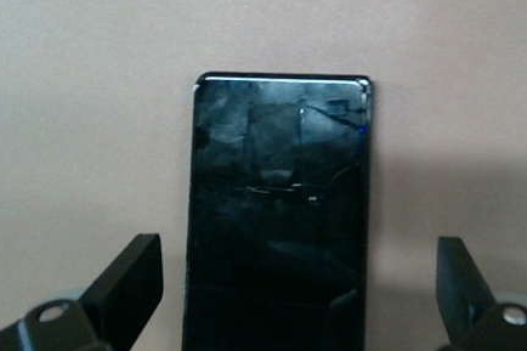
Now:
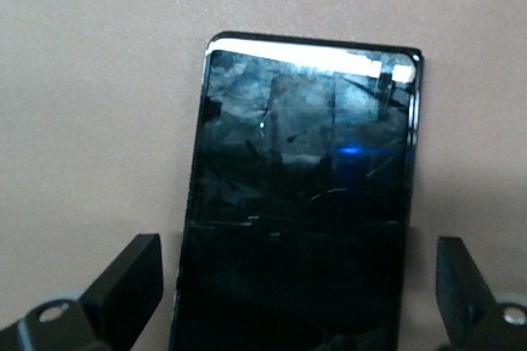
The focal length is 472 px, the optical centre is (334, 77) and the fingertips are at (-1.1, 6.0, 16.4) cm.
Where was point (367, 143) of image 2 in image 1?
[329, 158]
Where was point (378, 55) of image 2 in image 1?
[333, 83]
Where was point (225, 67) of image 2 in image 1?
[209, 102]
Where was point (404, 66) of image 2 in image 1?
[355, 91]
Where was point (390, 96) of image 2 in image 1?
[345, 117]
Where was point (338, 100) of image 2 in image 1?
[303, 123]
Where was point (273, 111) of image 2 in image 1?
[251, 135]
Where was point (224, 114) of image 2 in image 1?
[212, 141]
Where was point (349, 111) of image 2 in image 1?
[312, 132]
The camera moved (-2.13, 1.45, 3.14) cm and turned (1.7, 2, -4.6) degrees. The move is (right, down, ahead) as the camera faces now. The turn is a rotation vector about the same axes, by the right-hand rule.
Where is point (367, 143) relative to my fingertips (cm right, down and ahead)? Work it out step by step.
In image 1: (329, 158)
Lens distortion: small
Corrected for the turn = (329, 158) rotated by (-1.7, -2, 4.6) degrees = (305, 171)
Disparity in x = 305 - 367 = -62 px
Pixels from centre = 305 - 334 = -29 px
Depth = (focal length · move right - pixels from centre · move ahead) / disparity = (472 · (-2.13) - (-29) · 3.14) / (-62) = (-1005.36 - (-91.06)) / (-62) = -914.3 / (-62) = 14.7 cm
Right of the camera = (x - centre x) · depth / focal length = (367 - 334) · 14.7 / 472 = 1.0 cm
Down from the camera = (y - centre y) · depth / focal length = (143 - 77) · 14.7 / 472 = 2.1 cm
From the fingertips = (right, down, depth) - fingertips = (1.0, 2.1, 14.7) - (-1.1, 6.0, 16.4) = (2.1, -3.9, -1.7) cm
Between the fingers? no
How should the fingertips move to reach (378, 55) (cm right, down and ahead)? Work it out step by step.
In image 1: (333, 83)
Lens distortion: small
Corrected for the turn = (333, 83) rotated by (-1.7, -2, 4.6) degrees = (315, 96)
Disparity in x = 315 - 378 = -63 px
Pixels from centre = 315 - 334 = -19 px
Depth = (focal length · move right - pixels from centre · move ahead) / disparity = (472 · (-2.13) - (-19) · 3.14) / (-63) = (-1005.36 - (-59.66)) / (-63) = -945.7 / (-63) = 15.0 cm
Right of the camera = (x - centre x) · depth / focal length = (378 - 334) · 15.0 / 472 = 1.4 cm
Down from the camera = (y - centre y) · depth / focal length = (55 - 77) · 15.0 / 472 = -0.7 cm
From the fingertips = (right, down, depth) - fingertips = (1.4, -0.7, 15.0) - (-1.1, 6.0, 16.4) = (2.5, -6.7, -1.4) cm
Between the fingers? no
